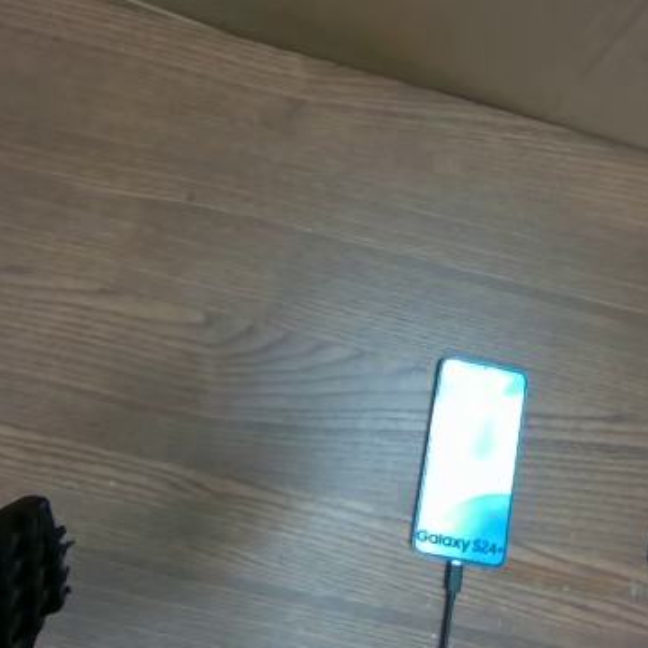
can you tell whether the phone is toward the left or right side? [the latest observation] right
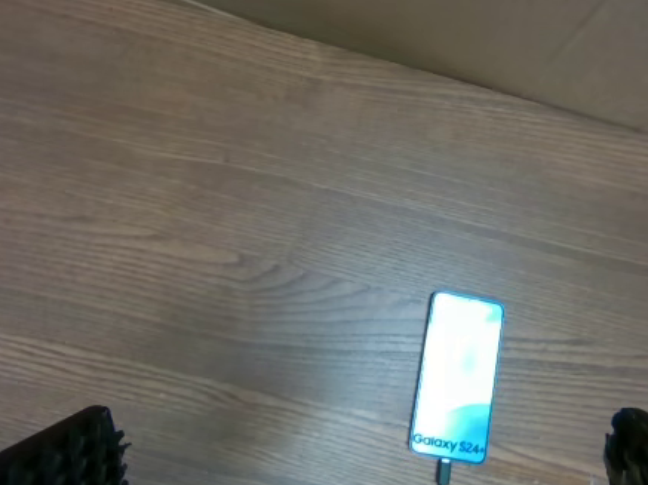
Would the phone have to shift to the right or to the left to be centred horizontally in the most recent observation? left
